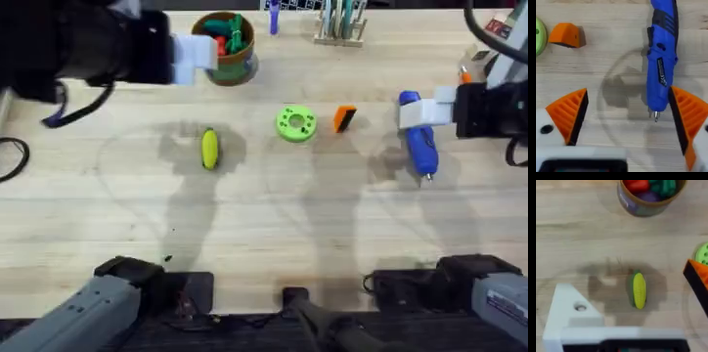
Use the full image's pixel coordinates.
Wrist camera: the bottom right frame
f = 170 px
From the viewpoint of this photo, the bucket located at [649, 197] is 43cm away.
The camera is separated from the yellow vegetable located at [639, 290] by 41cm.
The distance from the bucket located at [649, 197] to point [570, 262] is 25cm.
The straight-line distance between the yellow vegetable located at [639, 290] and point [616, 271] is 8cm.
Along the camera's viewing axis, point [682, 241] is 48cm out.
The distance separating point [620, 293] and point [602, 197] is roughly 27cm.
